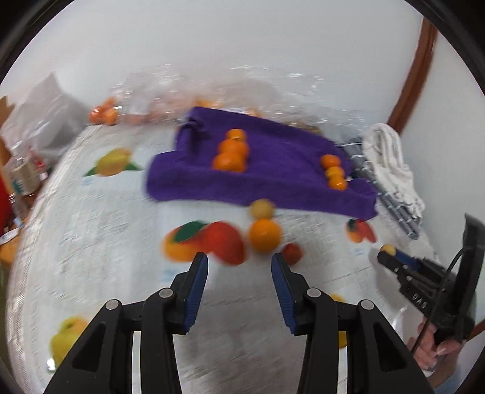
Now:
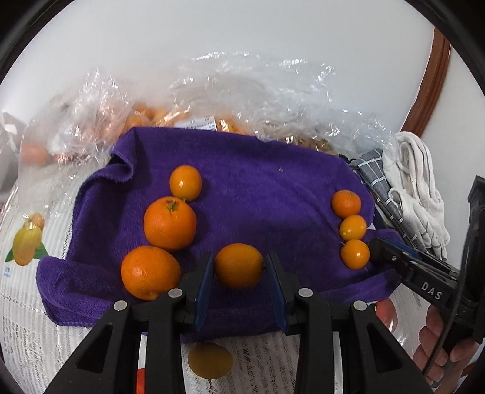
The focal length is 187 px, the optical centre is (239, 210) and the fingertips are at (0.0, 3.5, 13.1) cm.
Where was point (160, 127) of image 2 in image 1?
[213, 109]
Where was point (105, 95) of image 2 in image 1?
[173, 83]
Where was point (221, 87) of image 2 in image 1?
[248, 88]
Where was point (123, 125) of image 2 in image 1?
[189, 104]
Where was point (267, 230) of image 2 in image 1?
[281, 167]
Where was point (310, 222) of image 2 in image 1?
[306, 169]
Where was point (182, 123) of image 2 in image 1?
[225, 109]
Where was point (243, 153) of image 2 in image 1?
[264, 130]
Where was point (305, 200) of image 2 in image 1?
[304, 158]
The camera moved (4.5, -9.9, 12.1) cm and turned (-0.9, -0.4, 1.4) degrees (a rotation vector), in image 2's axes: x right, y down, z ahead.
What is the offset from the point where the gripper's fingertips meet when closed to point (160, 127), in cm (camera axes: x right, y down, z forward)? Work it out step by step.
Match in image 1: (213, 109)
Lens distortion: too large to triangulate
Depth ≈ 19.9 cm
Right of the camera ≈ -9.7 cm
Down from the camera ≈ -10.2 cm
From the fingertips = (right, down, depth) − fingertips = (-9.7, -10.2, 19.9) − (0.0, 3.5, 13.1) = (-9.7, -13.7, 6.8) cm
If I closed now, would that point be between the fingertips? no
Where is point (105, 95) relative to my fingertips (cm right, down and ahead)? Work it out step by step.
Match in image 1: (173, 83)
Lens distortion: too large to triangulate
Depth ≈ 16.3 cm
Right of the camera ≈ -17.8 cm
Down from the camera ≈ -15.2 cm
From the fingertips = (right, down, depth) − fingertips = (-17.8, -15.2, 16.3) − (0.0, 3.5, 13.1) = (-17.8, -18.7, 3.2) cm
If I closed now, would that point be between the fingertips? no
